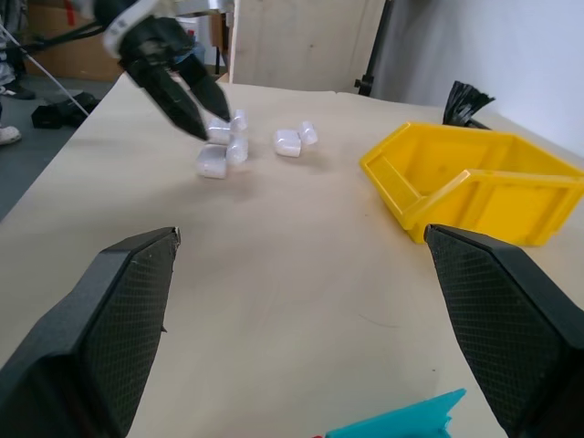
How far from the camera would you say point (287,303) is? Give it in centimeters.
24.0 cm.

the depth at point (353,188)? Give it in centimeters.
39.9 cm.

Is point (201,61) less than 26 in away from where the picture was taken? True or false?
True.

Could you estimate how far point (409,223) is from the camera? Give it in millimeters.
302 mm.

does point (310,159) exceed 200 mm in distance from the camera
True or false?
True.

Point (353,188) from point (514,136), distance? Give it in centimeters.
19.6 cm.

